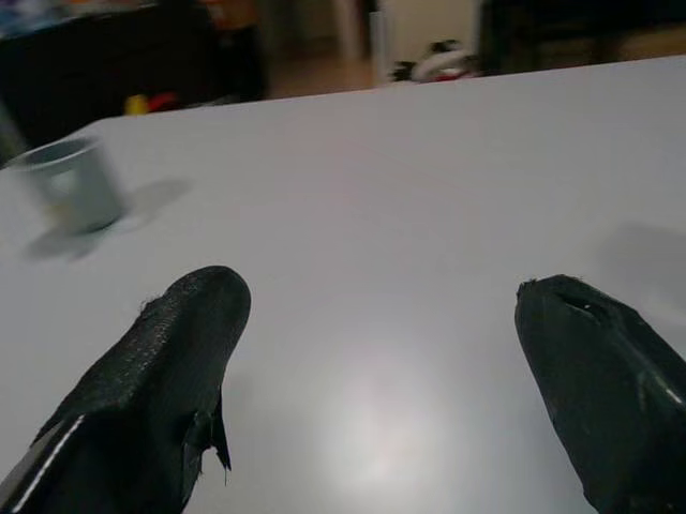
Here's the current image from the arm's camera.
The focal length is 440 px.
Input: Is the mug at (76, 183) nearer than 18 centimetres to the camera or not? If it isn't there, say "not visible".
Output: No.
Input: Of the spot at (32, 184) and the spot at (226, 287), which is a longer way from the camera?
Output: The spot at (32, 184).
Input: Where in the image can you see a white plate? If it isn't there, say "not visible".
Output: not visible
